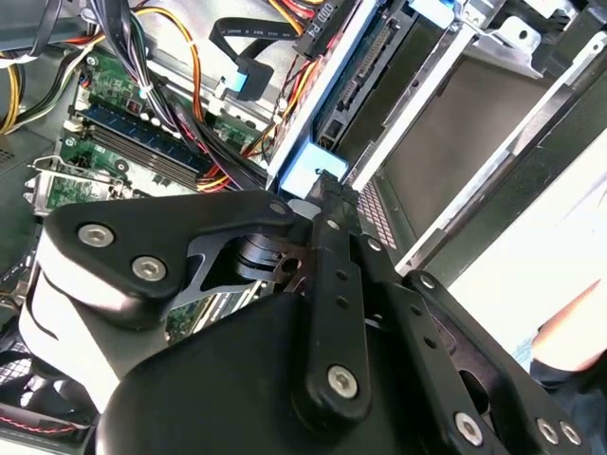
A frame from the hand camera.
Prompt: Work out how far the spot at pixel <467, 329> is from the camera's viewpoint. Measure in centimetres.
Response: 10.0

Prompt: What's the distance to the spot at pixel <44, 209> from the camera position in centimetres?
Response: 31.9

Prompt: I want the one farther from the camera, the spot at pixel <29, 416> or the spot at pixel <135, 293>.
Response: spot at pixel <29, 416>

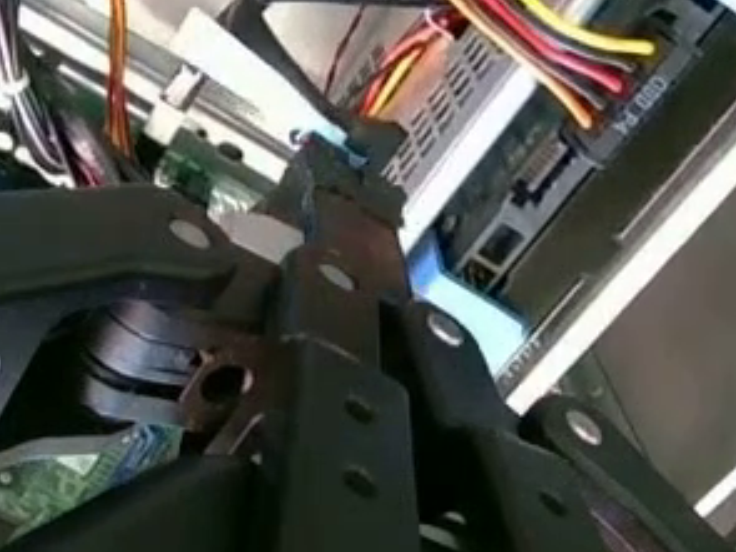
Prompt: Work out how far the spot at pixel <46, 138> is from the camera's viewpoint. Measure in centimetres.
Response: 25.4

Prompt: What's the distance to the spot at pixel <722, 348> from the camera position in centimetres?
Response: 25.7

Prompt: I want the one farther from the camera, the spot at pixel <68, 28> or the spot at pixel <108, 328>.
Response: spot at pixel <68, 28>

